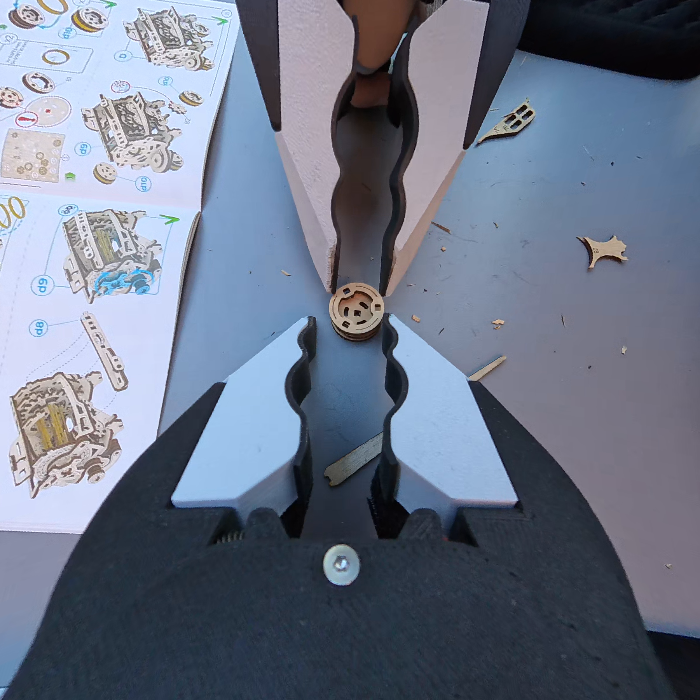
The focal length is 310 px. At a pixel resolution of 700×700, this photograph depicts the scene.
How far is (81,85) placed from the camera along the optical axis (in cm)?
17.3

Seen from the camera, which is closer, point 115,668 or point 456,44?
point 115,668

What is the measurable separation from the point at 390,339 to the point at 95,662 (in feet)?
0.34

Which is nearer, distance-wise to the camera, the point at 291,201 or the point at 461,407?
the point at 461,407

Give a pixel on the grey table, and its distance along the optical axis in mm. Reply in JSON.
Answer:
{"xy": [543, 418], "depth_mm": 154}

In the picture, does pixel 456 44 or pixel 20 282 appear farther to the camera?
pixel 20 282

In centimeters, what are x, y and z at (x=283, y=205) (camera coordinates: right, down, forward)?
(-3.6, -7.9, 17.0)

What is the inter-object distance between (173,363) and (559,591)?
0.15 m

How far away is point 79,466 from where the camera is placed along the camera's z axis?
5.29 inches

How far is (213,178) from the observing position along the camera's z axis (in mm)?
171

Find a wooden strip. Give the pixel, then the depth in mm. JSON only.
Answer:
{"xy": [353, 458], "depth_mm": 141}

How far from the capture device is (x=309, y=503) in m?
0.14

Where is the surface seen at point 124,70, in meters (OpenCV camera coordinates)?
(-0.129, -0.160, 0.179)

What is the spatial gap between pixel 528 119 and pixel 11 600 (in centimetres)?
34.6

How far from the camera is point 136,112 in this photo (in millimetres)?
172

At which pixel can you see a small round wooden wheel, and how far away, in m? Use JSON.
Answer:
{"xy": [355, 311], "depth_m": 0.155}

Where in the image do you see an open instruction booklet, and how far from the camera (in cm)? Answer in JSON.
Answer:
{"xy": [79, 215], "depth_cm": 15.5}

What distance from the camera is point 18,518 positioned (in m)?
0.13

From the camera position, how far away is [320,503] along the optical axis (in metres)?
0.14

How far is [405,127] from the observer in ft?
0.41

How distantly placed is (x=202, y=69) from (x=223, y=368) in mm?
180
